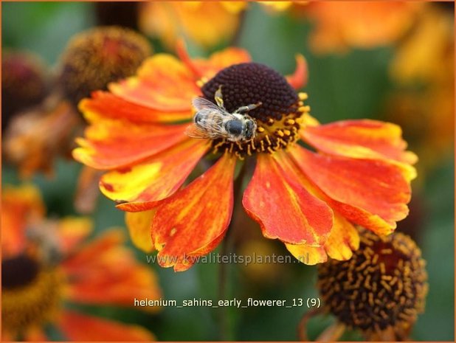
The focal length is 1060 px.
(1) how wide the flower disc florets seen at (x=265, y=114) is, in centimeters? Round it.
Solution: 2
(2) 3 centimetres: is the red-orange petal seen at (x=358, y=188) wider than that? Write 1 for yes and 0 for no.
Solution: 0
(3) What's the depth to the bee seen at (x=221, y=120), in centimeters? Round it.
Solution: 21
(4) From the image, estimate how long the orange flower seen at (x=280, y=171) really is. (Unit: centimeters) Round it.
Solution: 7
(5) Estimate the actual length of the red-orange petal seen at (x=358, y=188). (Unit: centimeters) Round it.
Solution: 3
